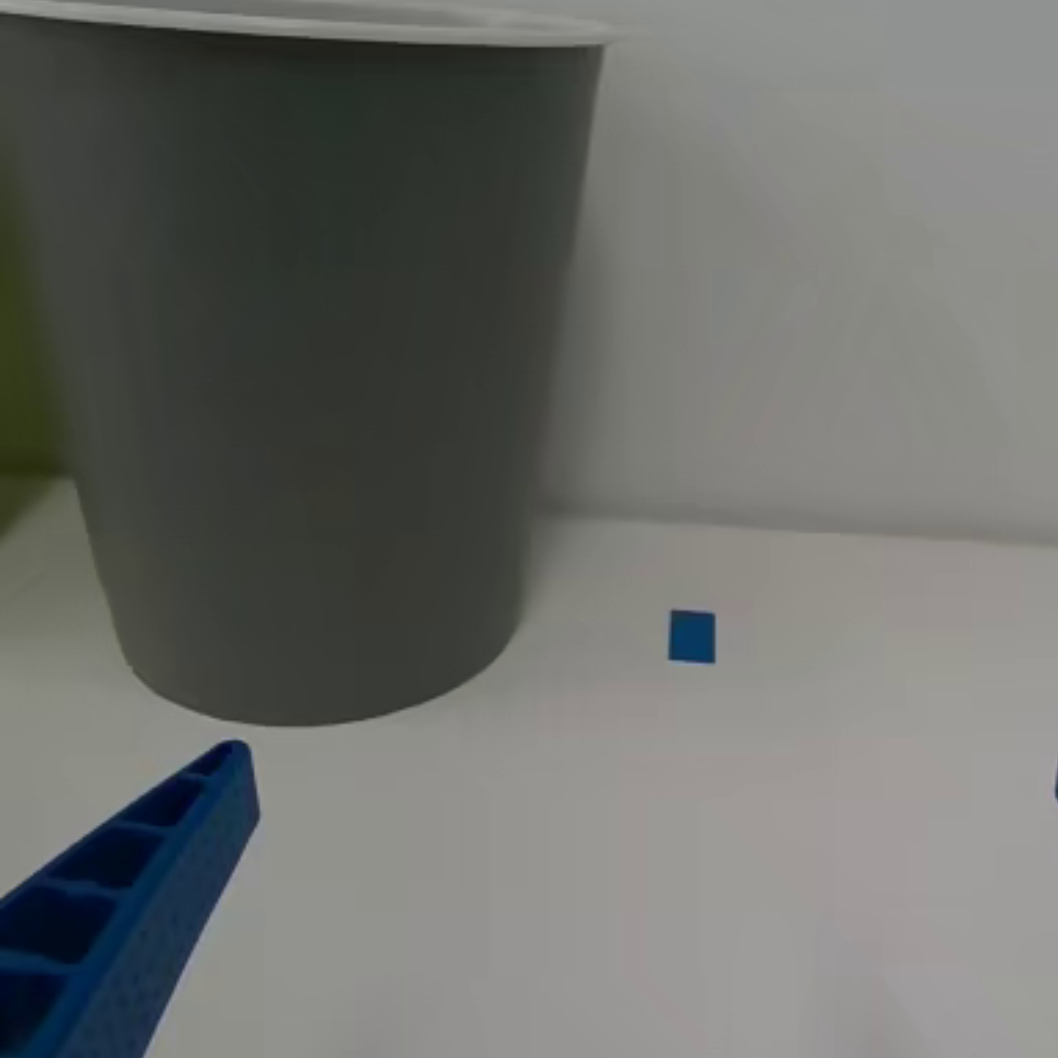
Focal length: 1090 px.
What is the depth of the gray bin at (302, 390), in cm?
34.5
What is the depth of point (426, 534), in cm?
35.9
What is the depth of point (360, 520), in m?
0.344
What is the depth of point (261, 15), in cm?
44.0
